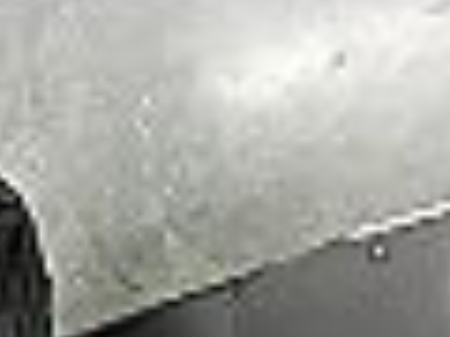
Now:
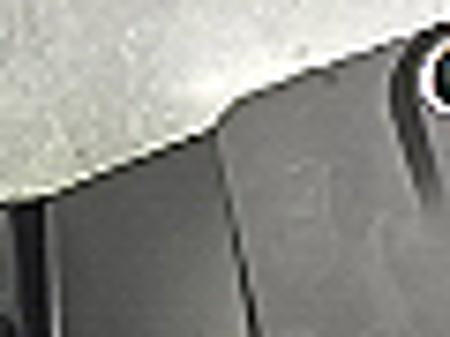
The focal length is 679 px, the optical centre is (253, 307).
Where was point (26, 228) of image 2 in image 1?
out of view
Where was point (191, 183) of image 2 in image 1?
out of view
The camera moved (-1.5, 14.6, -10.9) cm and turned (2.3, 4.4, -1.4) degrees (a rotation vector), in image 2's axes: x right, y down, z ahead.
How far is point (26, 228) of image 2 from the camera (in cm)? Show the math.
Same point in image 1: out of view, so can't triangulate
Depth by eye ≈ 57.4 cm
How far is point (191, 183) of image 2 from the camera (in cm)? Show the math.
Same point in image 1: out of view, so can't triangulate
Depth by eye ≈ 54.7 cm
